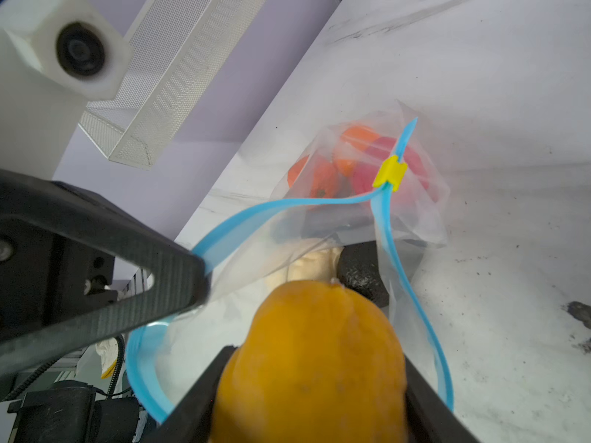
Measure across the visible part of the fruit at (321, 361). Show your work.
Physical size ~ 5.1 cm
Opposite edges: (228, 361), (404, 361)
Size in pixels = 404 - 228 = 176 px
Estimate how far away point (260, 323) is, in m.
0.074
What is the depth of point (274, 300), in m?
0.078
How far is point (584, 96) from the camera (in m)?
0.200
